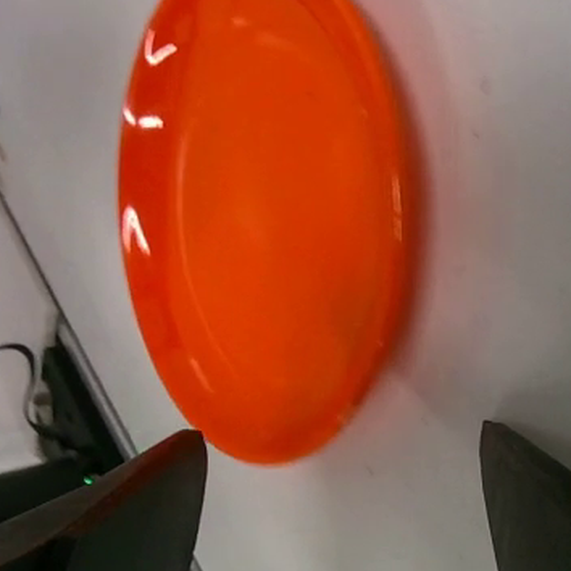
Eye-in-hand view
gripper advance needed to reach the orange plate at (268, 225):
7.6 centimeters
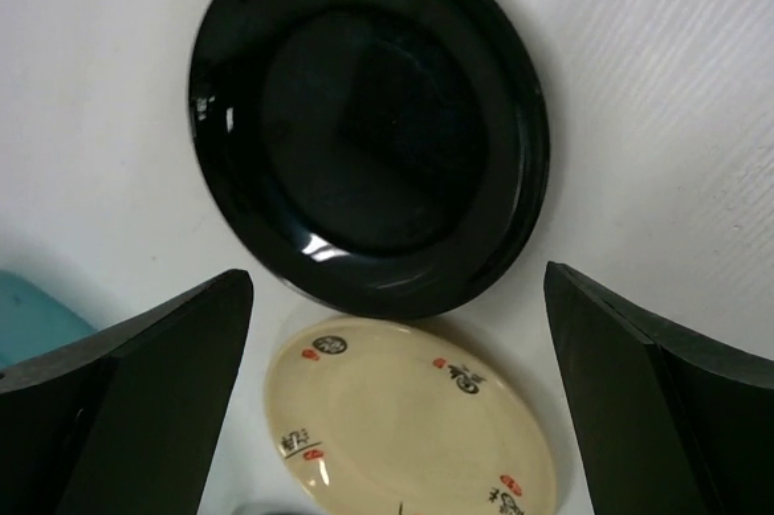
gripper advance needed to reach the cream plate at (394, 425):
0.5 centimeters
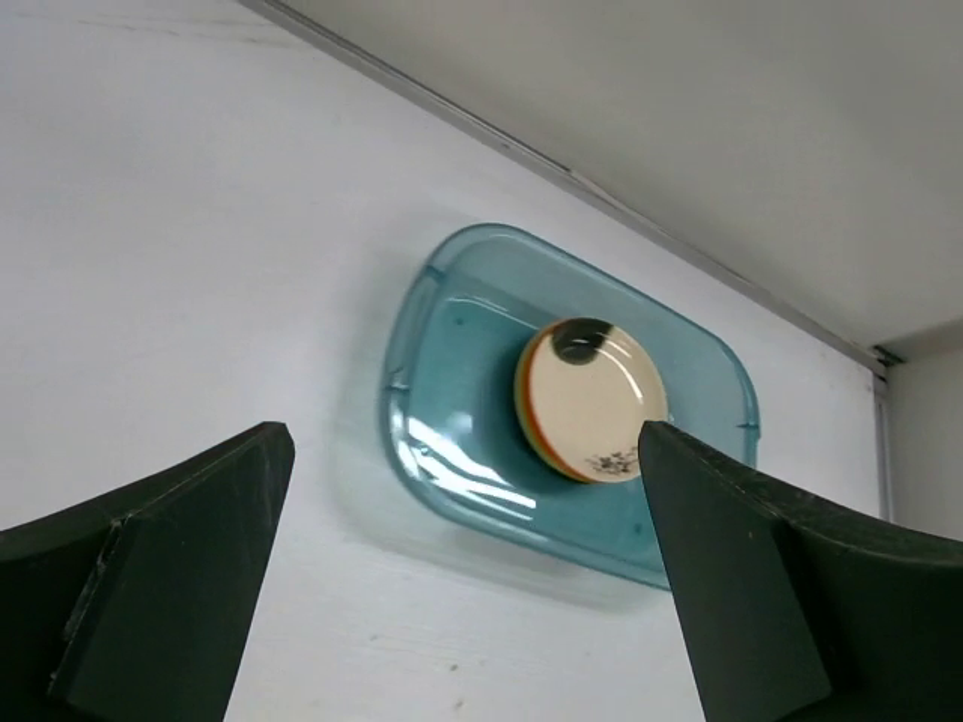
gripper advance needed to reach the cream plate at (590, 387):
25.4 centimeters
